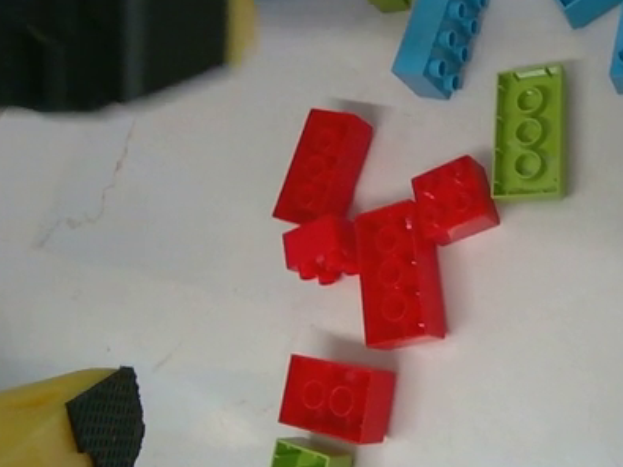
Input: Would the narrow green brick located at [527, 130] appear on the left or right if this photo were shown mirrored?
Output: Left
Input: Suppose the robot spins its wrist half a turn around the camera's viewing axis. Would the long red brick located at [402, 273] then appear right or left of the narrow green brick located at [527, 130]?
Output: Right
